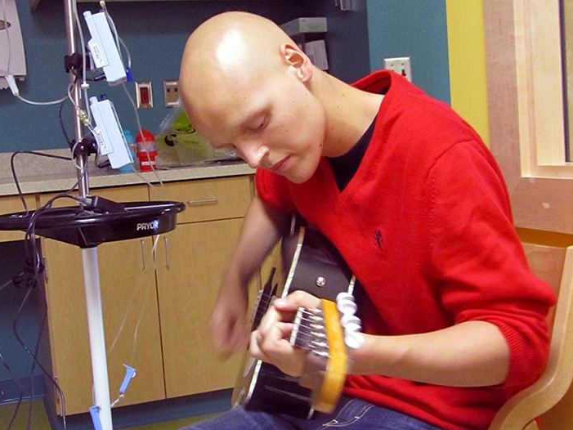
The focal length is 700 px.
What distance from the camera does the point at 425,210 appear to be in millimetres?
876

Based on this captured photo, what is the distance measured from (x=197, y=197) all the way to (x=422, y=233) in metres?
1.65

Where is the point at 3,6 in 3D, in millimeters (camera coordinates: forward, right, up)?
(2776, -1139, 838)

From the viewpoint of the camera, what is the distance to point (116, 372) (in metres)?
2.42

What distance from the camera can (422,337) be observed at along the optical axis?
80cm

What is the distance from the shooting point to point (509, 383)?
0.85 m

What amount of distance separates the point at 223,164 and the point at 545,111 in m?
1.34

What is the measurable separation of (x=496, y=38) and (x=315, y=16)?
1703 mm

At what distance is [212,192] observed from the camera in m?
2.49

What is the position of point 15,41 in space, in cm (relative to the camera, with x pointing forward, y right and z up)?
(281, -110, 71)

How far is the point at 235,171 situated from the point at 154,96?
777 millimetres

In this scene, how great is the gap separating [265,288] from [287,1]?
7.08 feet

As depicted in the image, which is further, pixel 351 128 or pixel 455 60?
pixel 455 60

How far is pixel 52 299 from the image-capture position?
91.9 inches

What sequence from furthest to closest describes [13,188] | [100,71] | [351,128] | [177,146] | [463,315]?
[177,146]
[13,188]
[100,71]
[351,128]
[463,315]

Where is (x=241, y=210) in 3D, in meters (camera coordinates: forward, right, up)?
(2.53, -0.16, 0.02)

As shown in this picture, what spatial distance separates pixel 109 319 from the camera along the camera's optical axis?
2.40 m

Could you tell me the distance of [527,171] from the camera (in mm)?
1421

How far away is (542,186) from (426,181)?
576 millimetres

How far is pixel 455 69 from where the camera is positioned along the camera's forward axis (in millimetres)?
1698

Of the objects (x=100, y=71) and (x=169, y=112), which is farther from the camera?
(x=169, y=112)

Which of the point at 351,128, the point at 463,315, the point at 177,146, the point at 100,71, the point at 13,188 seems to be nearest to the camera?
the point at 463,315

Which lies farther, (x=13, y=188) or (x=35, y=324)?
(x=35, y=324)
